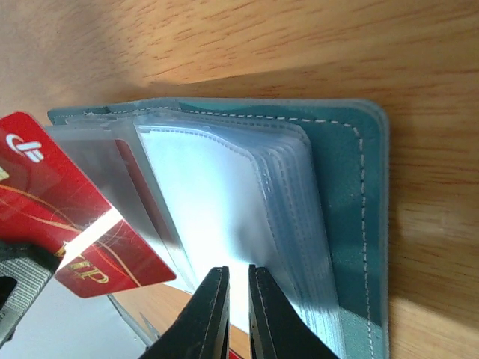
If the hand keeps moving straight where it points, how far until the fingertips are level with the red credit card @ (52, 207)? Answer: 1.6 centimeters.
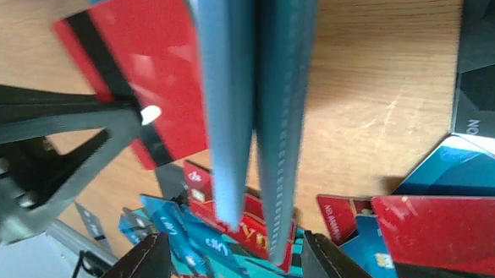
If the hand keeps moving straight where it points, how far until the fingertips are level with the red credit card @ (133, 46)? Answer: 6.8 centimeters.
